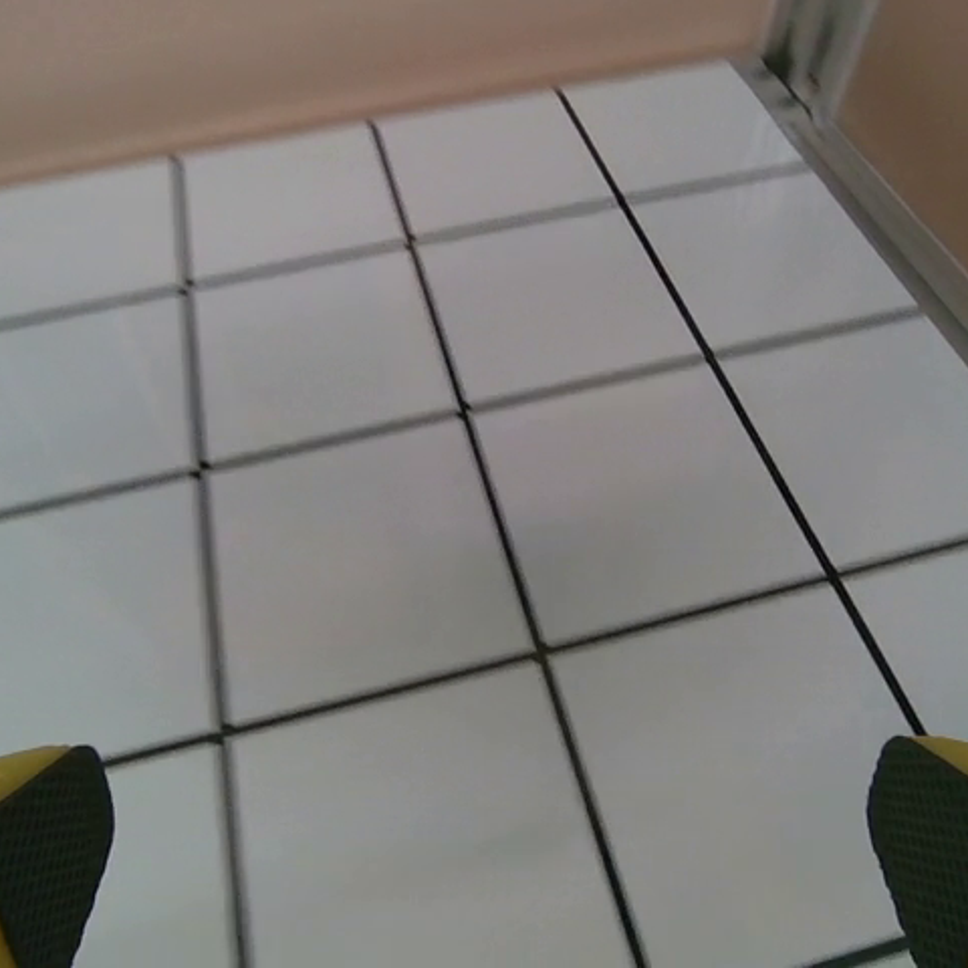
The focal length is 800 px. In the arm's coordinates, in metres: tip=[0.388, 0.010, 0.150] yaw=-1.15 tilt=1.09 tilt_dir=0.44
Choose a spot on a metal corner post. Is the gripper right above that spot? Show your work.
Metal corner post: pixel (878, 182)
Spot straight below the gripper: (508, 938)
Error right in the picture: about 0.188 m
Error up in the picture: about 0.314 m
Picture right, in the arm's axes = (cos(yaw), sin(yaw)) = (cos(-1.15), sin(-1.15)) = (0.408, -0.913)
Picture up, in the arm's axes = (-sin(yaw), cos(yaw)) = (0.913, 0.408)
Move = error right * picture right + error up * picture up = 0.188 * (0.408, -0.913) + 0.314 * (0.913, 0.408) = (0.363, -0.044) m
Target = tip + move = (0.388, 0.010) + (0.363, -0.044) = (0.751, -0.034) m
Length of the move = sqrt(0.363^2 + (-0.044)^2) = 0.366 m
Lined up (within 0.02 m)? 0.366 >= 0.02, so no
